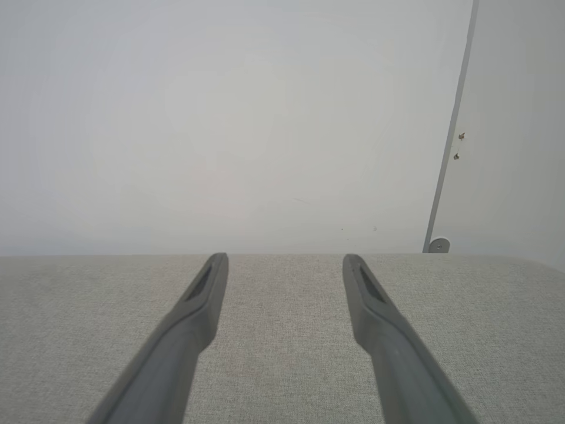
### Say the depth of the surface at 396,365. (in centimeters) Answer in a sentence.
I'd say 6.6 centimeters.

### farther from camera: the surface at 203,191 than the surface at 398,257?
yes

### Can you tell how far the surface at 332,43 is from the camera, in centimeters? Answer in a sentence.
The camera is 44.3 centimeters from the surface at 332,43.

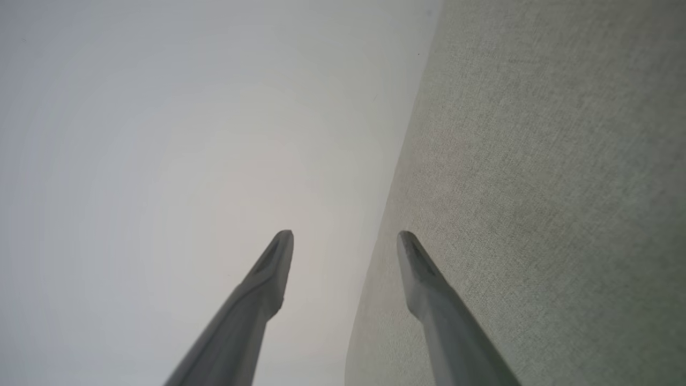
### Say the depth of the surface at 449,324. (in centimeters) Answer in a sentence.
I'd say 7.0 centimeters.

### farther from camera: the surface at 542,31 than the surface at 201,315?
no

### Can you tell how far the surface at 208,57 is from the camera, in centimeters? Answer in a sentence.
The camera is 47.2 centimeters from the surface at 208,57.

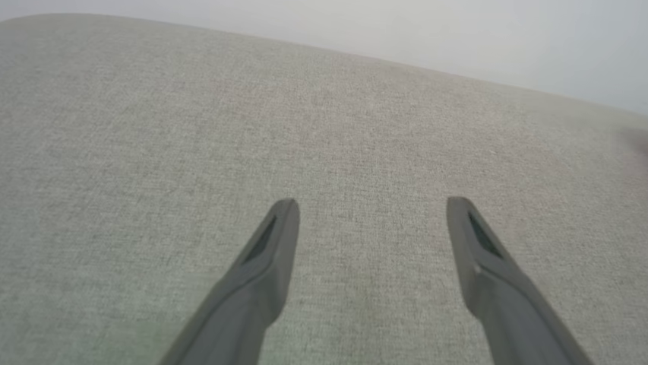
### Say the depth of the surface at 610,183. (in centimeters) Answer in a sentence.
I'd say 25.5 centimeters.

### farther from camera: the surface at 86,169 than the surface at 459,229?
yes

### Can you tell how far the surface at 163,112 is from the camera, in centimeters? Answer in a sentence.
The camera is 26.5 centimeters from the surface at 163,112.

